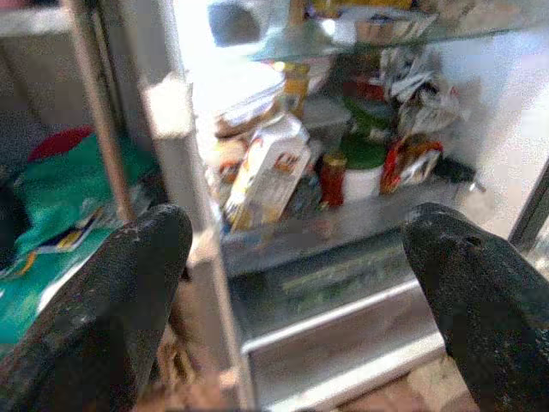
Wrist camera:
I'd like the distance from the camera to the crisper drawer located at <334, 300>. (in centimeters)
56.7 cm.
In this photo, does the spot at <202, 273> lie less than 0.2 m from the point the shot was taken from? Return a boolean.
False
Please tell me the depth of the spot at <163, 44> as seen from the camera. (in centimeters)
23.7 cm.
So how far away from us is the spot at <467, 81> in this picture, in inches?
23.0 in.
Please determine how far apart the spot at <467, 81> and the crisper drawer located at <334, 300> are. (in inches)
17.0 in.
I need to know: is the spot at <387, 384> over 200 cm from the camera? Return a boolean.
False
